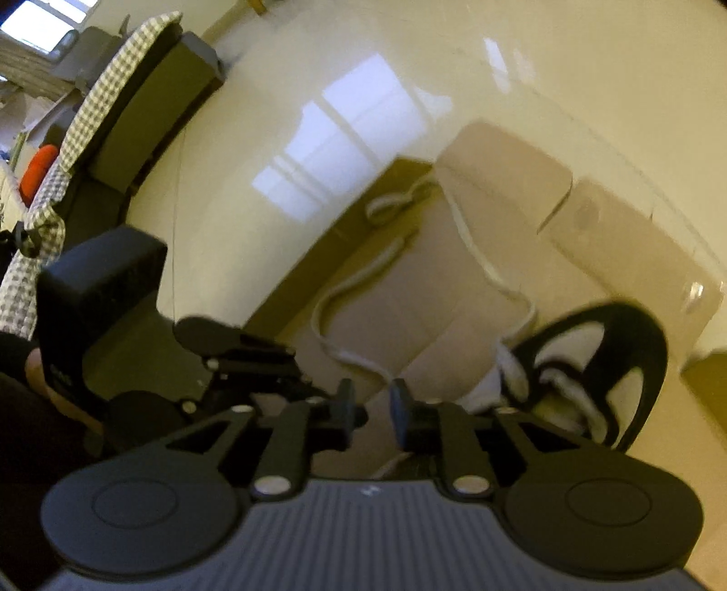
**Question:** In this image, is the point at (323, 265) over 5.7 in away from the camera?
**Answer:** yes

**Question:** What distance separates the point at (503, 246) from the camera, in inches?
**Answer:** The scene depth at the point at (503, 246) is 10.0 in.

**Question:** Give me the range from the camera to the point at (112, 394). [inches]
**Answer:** The point at (112, 394) lies at roughly 4.8 in from the camera.

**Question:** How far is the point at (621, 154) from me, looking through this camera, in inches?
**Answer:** The camera sees the point at (621, 154) at a depth of 8.7 in.

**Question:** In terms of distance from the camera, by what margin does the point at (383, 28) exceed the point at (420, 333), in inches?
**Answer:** From the viewpoint, the point at (383, 28) is farther than the point at (420, 333) by approximately 8.1 in.

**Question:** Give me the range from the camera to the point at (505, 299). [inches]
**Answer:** The depth of the point at (505, 299) is 9.6 in.

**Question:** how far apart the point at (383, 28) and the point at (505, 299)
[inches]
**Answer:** The point at (383, 28) and the point at (505, 299) are 22.4 in apart.

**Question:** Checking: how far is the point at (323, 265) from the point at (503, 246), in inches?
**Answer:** Taking depth into account, the point at (323, 265) and the point at (503, 246) are 6.8 in apart.

